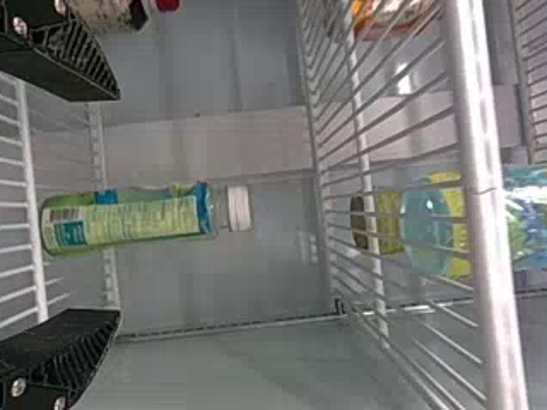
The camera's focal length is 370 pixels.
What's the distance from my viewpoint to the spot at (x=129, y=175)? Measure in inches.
19

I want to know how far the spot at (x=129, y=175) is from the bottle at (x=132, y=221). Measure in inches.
8

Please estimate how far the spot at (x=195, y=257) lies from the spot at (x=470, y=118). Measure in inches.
15

